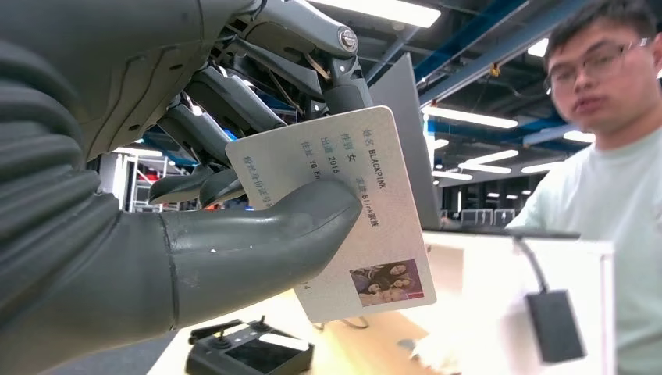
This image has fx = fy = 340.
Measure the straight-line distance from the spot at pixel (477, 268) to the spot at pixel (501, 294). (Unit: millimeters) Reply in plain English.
It comes to 38 mm.
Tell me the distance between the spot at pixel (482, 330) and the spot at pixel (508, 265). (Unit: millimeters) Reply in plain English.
They're about 72 mm apart.
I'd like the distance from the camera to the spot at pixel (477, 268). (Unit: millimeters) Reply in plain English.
The camera is 346 mm from the spot at pixel (477, 268).
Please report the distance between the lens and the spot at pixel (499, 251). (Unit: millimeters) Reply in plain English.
Around 352 mm.
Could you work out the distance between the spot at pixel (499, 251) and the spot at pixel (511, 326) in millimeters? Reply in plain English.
About 78 mm.
